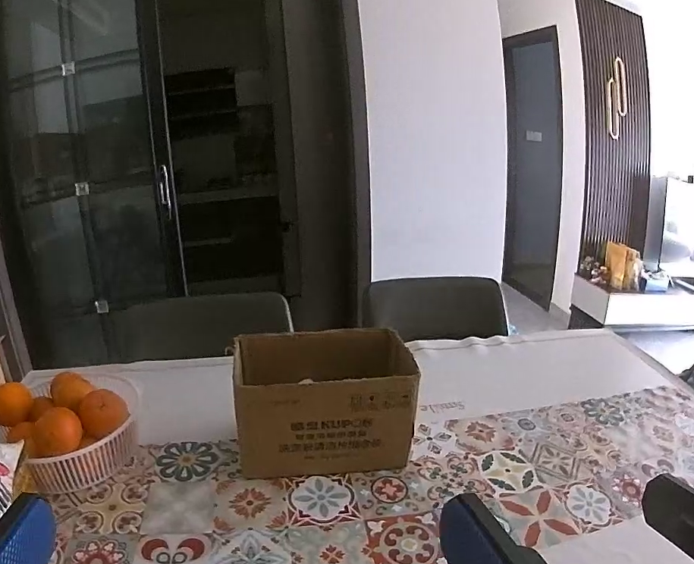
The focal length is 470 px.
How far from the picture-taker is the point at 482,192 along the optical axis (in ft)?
6.05

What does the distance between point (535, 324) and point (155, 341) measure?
9.204 ft

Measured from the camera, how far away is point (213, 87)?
1779 millimetres

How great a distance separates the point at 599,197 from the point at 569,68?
884mm

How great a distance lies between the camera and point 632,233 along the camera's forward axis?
116.46 inches

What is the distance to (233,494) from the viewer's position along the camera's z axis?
549 mm

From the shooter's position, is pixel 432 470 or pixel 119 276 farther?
pixel 119 276

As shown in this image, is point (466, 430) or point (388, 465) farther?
point (466, 430)

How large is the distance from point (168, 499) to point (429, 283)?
769mm

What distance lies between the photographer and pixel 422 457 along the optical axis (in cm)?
64.2

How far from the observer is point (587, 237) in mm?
2905

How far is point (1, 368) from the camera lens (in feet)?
5.17

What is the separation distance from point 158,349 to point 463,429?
0.63 metres

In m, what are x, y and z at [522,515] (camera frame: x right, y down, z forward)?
(0.243, 0.285, 0.524)

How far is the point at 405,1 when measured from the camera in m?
1.56

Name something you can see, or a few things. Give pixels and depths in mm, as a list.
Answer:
- open cardboard box (324, 406): 558 mm

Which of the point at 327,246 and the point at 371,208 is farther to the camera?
the point at 327,246

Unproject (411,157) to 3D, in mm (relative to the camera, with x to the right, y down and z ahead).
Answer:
(259, -480, 1746)
